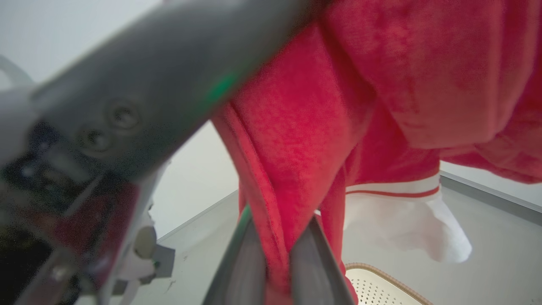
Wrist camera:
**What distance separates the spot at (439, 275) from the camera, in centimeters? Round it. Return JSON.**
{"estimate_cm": 53}

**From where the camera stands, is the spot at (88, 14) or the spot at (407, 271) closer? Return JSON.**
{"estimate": "spot at (88, 14)"}

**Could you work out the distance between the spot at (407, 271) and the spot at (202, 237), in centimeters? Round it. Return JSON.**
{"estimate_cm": 61}

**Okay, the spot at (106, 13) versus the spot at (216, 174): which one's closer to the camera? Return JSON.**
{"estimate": "spot at (106, 13)"}

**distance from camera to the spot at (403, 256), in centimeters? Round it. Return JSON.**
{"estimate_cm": 58}

